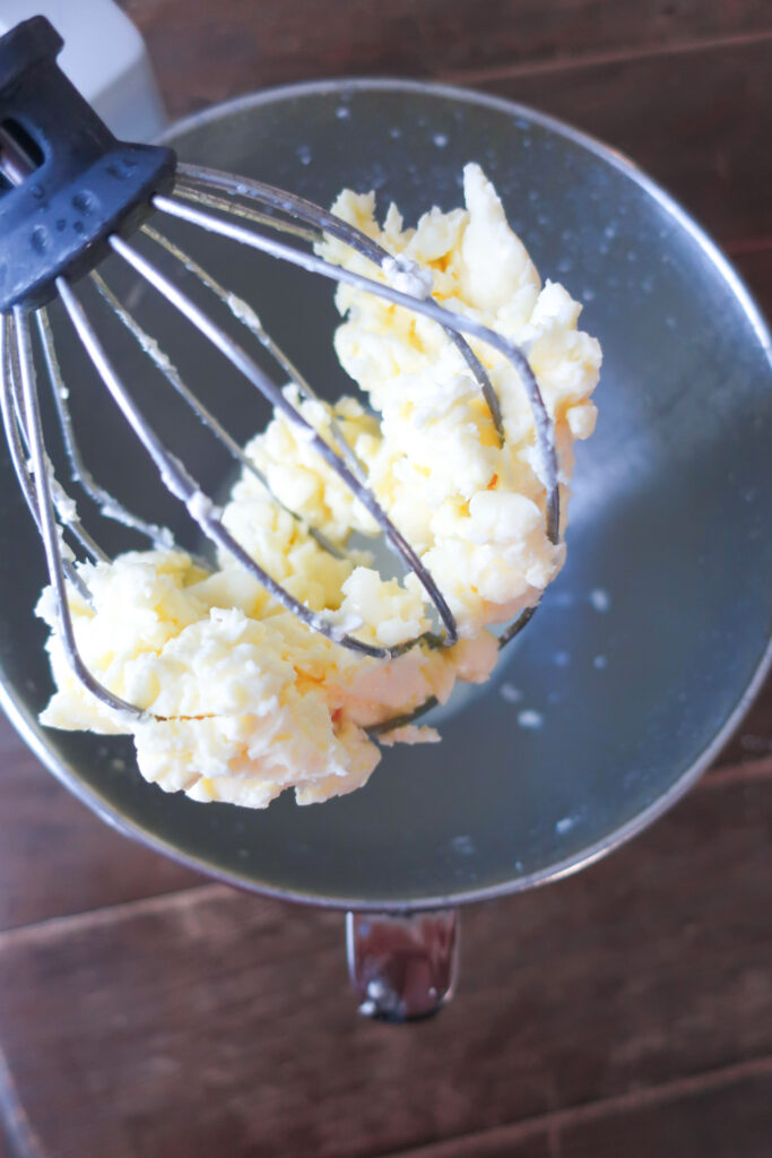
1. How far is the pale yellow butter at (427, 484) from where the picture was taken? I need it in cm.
34.0cm, roughly.
